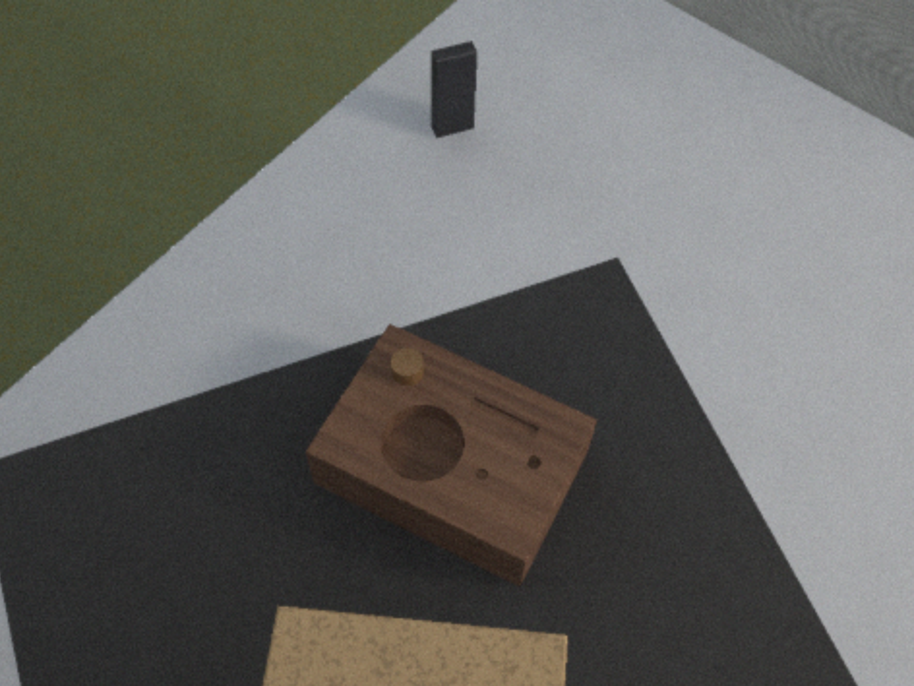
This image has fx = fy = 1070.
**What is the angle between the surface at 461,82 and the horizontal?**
approximately 90°

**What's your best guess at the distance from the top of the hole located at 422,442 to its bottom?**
approximately 1.5 cm

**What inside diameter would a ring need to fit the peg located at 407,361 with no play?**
approximately 1.7 cm

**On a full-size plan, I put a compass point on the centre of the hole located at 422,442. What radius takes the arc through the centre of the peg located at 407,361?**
approximately 4.2 cm

